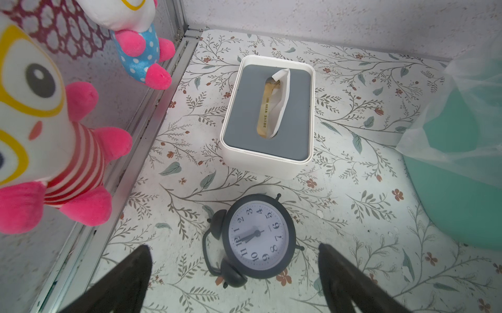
Question: What is the length of the tissue box located at (276,157) at its widest or tallest, whichever is longer?
[A] 18.2 centimeters
[B] 32.2 centimeters
Answer: A

Question: If I'm looking through this camera, how far away is the clock located at (258,234)?
[A] 12.5 centimeters
[B] 19.9 centimeters
Answer: B

Question: Judging by the image, how wide do you think the tissue box located at (276,157) is?
[A] 11.9 centimeters
[B] 54.6 centimeters
[C] 25.4 centimeters
Answer: A

Question: Not the length, the width: how wide is the clock located at (258,234)?
[A] 68.5 centimeters
[B] 33.7 centimeters
[C] 8.1 centimeters
[D] 16.5 centimeters
Answer: C

Question: What's the depth of the tissue box located at (276,157) in this frame?
[A] 21.5 centimeters
[B] 32.6 centimeters
Answer: A

